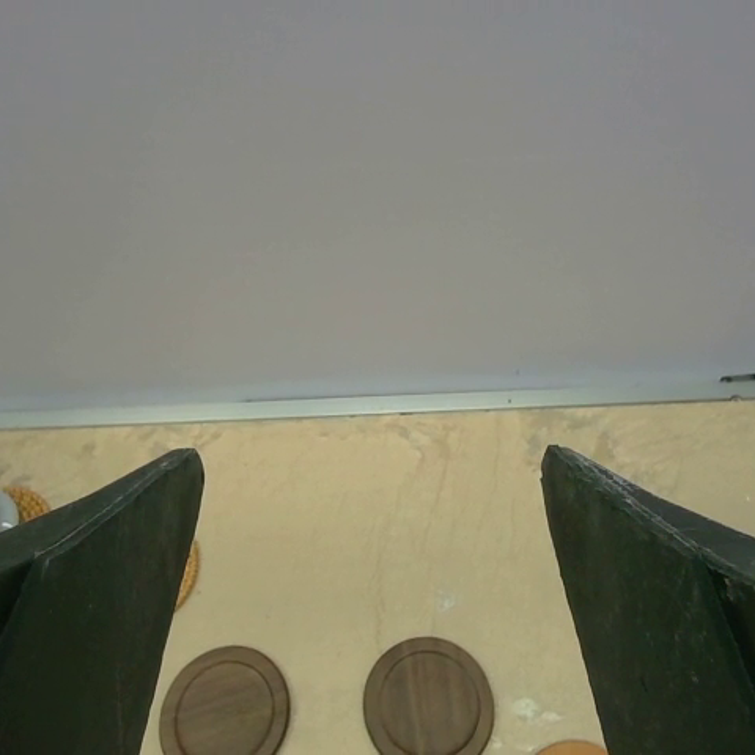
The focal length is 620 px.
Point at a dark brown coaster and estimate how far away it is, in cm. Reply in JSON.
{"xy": [430, 700], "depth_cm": 42.6}
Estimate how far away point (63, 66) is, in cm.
37.2
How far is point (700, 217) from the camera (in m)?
0.47
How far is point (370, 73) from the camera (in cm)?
38.0
